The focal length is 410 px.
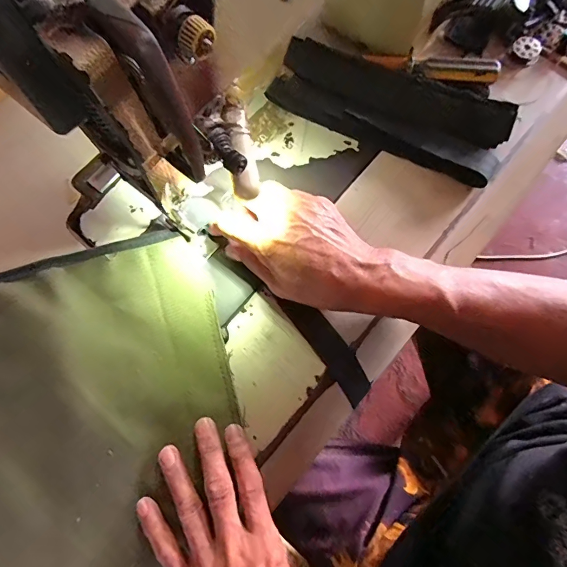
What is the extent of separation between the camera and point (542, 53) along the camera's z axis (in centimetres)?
40.4

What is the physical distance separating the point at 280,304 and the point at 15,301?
0.22 m

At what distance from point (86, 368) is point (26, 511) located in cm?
11.1

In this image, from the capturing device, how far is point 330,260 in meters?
0.29

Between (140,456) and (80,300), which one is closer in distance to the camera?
(140,456)

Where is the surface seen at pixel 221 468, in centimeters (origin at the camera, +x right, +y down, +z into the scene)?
(-4.5, 13.4, 29.7)

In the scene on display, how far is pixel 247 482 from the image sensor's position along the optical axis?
293mm

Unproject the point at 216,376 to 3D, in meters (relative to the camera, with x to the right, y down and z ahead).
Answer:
(-0.055, 0.075, 0.333)

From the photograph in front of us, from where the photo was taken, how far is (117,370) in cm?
33.1

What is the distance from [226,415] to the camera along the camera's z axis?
0.32 meters

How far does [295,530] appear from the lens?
0.45m

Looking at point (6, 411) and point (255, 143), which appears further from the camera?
point (255, 143)

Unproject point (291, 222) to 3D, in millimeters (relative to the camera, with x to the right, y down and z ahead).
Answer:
(6, -44, 299)

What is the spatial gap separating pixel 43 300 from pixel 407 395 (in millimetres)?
909

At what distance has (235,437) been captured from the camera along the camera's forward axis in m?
0.31

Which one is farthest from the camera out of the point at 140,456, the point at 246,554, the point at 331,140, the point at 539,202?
the point at 539,202

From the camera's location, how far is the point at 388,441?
0.97 metres

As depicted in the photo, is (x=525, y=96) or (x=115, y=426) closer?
(x=115, y=426)

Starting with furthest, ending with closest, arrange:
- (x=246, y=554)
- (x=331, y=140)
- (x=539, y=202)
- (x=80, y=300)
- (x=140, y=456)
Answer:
(x=539, y=202)
(x=331, y=140)
(x=80, y=300)
(x=140, y=456)
(x=246, y=554)

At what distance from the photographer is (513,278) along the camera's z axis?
0.30m

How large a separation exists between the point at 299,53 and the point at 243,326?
0.28 meters

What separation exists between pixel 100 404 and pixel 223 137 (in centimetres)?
22.3

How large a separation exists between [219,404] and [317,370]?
0.08 meters
